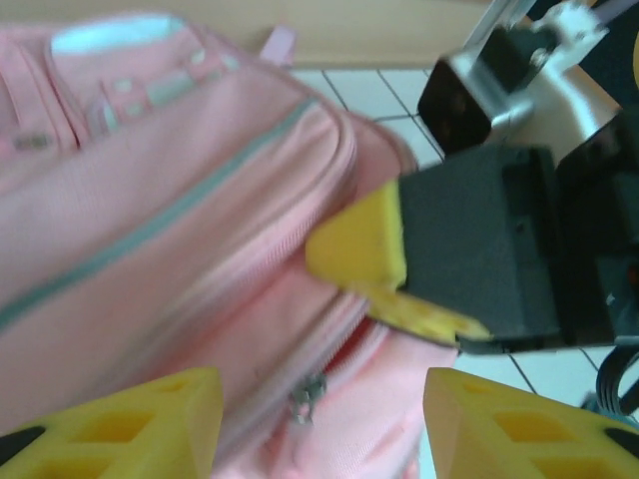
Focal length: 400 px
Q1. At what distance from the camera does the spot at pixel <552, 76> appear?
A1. The range from the camera to the spot at pixel <552, 76> is 15.1 cm.

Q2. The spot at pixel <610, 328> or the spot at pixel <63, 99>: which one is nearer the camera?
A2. Comparing how far the spot at pixel <610, 328> and the spot at pixel <63, 99> are from the camera, the nearer is the spot at pixel <610, 328>.

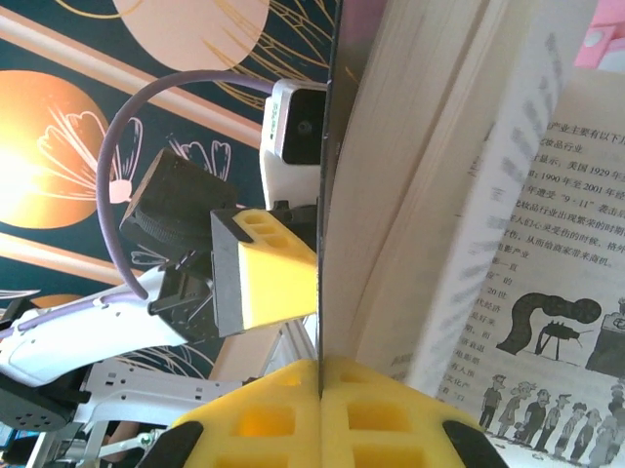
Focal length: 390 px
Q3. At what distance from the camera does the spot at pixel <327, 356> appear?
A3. The range from the camera to the spot at pixel <327, 356> is 9.0 cm.

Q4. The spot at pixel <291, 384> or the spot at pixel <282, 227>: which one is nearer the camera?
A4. Comparing how far the spot at pixel <291, 384> and the spot at pixel <282, 227> are from the camera, the nearer is the spot at pixel <291, 384>.

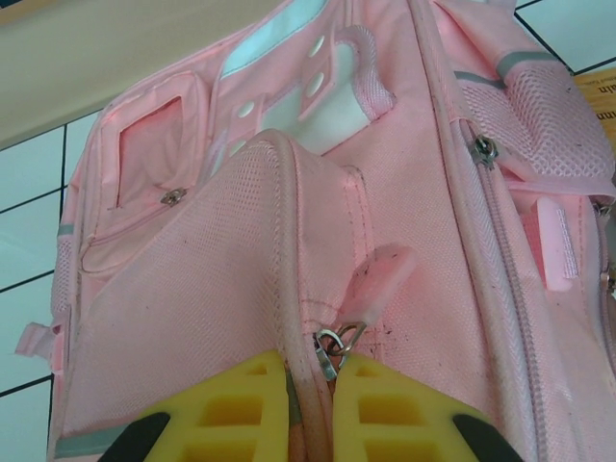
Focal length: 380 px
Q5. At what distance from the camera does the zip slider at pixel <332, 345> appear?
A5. The range from the camera to the zip slider at pixel <332, 345> is 8.8 cm.

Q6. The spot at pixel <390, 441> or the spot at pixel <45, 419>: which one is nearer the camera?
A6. Comparing how far the spot at pixel <390, 441> and the spot at pixel <45, 419> are from the camera, the nearer is the spot at pixel <390, 441>.

